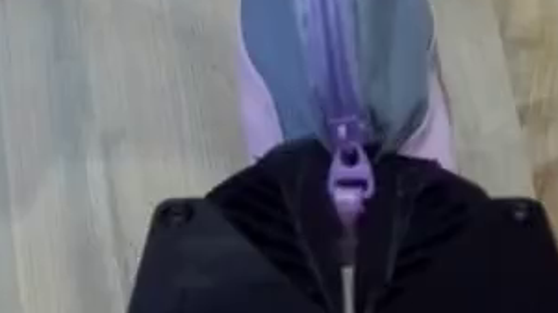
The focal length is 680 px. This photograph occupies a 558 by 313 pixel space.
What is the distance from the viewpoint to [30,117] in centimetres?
39.8

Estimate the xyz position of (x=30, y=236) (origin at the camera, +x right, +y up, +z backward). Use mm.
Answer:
(-135, -43, -392)

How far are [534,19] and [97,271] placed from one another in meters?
0.272

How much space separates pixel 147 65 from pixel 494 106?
19.2 cm

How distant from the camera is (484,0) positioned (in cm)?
35.5

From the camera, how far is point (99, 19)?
0.394 m

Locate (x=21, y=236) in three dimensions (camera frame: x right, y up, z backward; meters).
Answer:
(-0.141, -0.043, -0.393)

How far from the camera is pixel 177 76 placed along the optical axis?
0.383 m

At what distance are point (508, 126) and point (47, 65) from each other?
0.259 meters

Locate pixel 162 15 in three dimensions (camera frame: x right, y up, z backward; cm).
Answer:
(-6.6, 8.0, -38.8)

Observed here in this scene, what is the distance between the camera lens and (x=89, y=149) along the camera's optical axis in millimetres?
390

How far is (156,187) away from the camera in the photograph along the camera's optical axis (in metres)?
0.381

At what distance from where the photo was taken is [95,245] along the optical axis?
0.385 metres

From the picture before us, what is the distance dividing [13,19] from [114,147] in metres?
0.098

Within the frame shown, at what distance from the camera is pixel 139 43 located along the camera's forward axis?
389 mm

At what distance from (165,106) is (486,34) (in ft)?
0.591

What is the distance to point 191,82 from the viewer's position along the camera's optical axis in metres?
0.382
